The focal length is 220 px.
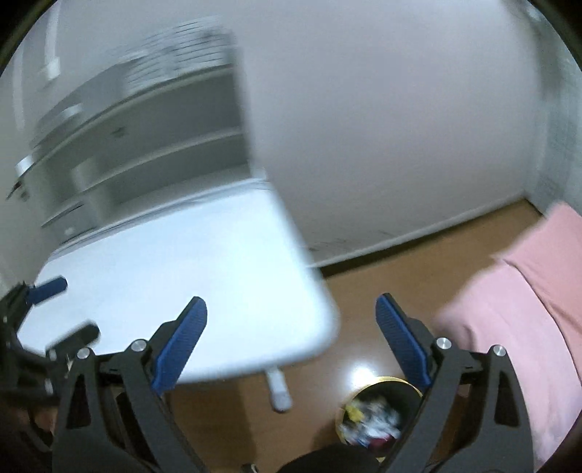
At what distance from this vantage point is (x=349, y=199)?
0.826 meters

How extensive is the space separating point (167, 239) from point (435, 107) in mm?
1032

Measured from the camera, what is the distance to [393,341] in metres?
0.088

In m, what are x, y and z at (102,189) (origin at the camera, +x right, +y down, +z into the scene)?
(-0.578, -0.151, 0.487)

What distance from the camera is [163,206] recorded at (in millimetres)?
496

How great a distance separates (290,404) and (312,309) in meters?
0.600

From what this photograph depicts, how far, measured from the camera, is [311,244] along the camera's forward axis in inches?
35.72

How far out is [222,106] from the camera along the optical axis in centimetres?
53.2

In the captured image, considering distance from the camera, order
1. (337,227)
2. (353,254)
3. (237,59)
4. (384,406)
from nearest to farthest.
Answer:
1. (237,59)
2. (384,406)
3. (337,227)
4. (353,254)

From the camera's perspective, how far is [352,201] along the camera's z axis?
2.729 ft

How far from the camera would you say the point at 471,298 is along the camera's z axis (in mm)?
400

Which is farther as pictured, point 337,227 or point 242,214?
point 337,227

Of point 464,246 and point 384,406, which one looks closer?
point 384,406

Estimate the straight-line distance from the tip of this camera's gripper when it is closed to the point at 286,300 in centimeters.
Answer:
13.4

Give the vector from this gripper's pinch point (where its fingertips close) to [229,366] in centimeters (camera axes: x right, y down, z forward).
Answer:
(-6.5, 9.5, 6.7)

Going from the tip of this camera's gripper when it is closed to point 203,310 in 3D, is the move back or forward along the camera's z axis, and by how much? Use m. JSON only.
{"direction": "back", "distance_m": 0.021}

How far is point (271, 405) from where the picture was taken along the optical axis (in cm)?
61.6

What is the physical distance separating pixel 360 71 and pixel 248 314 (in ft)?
2.375

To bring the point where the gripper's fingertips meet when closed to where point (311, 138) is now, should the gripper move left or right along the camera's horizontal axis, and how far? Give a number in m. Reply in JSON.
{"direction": "right", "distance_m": 0.062}

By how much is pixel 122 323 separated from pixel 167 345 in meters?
0.282

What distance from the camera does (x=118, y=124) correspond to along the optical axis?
450 mm

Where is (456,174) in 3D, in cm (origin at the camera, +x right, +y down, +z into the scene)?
(86.9, -33.7, 90.2)

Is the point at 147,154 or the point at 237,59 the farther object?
the point at 147,154

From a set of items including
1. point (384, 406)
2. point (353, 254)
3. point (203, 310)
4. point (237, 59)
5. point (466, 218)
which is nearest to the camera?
point (203, 310)

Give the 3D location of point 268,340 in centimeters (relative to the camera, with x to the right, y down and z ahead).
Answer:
(-2.4, 10.8, 21.8)

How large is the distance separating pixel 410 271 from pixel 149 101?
1.282 m

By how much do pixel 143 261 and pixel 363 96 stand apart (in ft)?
2.457
